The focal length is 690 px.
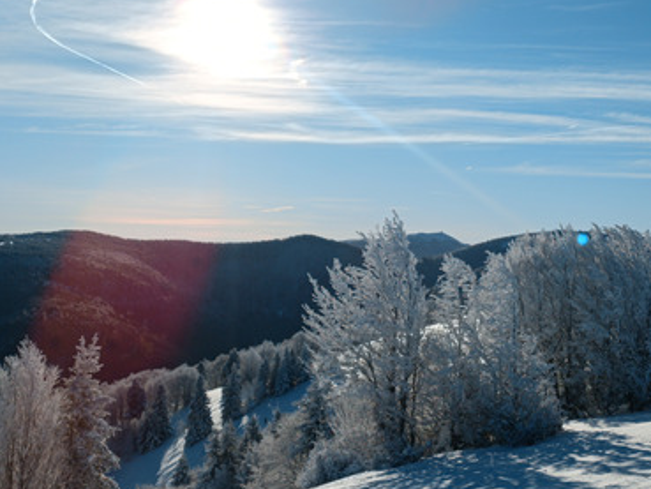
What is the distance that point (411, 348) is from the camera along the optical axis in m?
18.5

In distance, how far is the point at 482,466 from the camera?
1441 centimetres

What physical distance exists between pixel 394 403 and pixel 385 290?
2.81 metres

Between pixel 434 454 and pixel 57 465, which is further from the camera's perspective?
pixel 57 465

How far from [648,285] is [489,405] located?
32.3ft

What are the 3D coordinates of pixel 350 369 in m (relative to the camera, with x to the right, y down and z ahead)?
(0.73, 3.15, 18.39)

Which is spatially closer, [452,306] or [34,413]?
[452,306]

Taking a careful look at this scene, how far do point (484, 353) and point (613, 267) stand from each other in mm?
10098

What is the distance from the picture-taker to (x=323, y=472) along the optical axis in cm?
1784

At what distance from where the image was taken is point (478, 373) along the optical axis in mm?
18020

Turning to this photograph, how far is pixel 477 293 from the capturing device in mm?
20668

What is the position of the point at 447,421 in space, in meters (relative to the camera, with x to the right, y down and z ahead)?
(3.21, 4.48, 18.40)

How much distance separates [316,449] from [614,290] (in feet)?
41.4

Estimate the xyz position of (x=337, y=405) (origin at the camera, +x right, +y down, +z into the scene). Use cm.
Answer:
(42, 408, 1872)

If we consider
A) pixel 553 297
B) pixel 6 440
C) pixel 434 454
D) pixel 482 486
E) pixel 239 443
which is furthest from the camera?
pixel 239 443

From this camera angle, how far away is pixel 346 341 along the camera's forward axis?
18.7 metres

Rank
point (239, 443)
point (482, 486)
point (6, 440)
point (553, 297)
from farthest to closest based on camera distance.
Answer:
point (239, 443)
point (553, 297)
point (6, 440)
point (482, 486)

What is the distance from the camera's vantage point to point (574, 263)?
27766 millimetres

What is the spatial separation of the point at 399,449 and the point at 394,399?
123 centimetres

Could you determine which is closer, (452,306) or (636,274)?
(452,306)

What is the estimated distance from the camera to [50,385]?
24.9 meters

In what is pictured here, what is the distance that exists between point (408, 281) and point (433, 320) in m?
1.79

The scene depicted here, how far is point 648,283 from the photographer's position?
24048 millimetres
